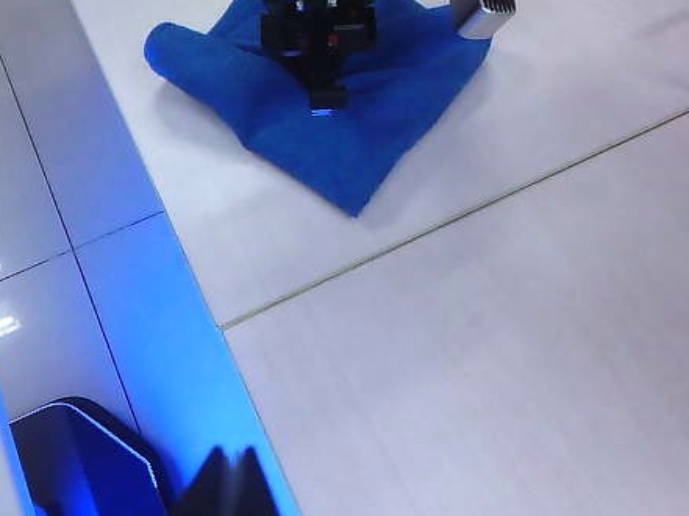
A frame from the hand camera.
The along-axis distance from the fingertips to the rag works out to 0.309 metres.
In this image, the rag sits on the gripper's right.
